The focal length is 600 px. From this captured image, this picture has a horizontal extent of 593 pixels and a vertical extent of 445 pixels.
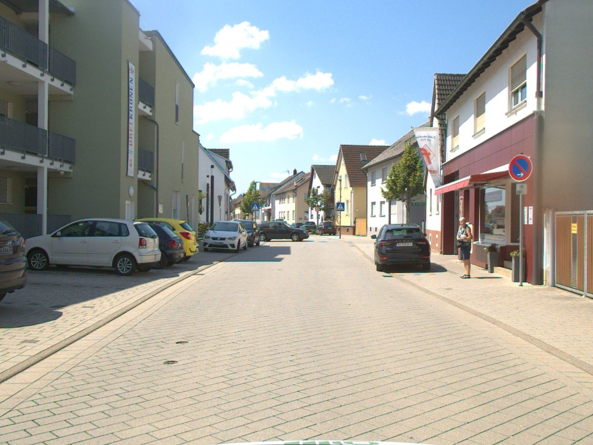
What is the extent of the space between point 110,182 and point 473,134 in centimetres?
1467

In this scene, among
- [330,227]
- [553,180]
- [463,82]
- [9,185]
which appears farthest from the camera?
[330,227]

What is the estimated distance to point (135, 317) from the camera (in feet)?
30.8

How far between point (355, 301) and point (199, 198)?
107 feet

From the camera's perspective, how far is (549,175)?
14.5m

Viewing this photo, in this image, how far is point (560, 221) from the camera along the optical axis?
1375 cm

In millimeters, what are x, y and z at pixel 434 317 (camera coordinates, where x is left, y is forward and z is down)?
(-2218, 9599, 1457)

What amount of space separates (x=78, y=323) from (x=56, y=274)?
755 cm

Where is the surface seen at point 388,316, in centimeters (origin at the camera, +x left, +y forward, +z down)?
(-146, 951, 143)

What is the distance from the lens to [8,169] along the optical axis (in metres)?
23.9

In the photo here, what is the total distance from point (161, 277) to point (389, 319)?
8.44m

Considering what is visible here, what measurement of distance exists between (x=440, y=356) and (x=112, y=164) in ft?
67.6

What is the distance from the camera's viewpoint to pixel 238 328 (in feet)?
27.3

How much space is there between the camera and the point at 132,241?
53.1 feet

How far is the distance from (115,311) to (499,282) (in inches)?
375

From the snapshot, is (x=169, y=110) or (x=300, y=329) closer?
(x=300, y=329)

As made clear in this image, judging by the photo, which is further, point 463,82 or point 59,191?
point 59,191

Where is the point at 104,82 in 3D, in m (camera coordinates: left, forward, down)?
(7.97, 24.85, -5.53)

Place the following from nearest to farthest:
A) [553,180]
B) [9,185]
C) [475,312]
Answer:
[475,312] → [553,180] → [9,185]

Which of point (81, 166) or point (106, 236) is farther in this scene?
point (81, 166)

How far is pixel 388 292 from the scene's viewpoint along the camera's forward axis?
519 inches

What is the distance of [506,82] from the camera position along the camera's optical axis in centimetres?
1809

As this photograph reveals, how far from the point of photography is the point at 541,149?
1435 centimetres
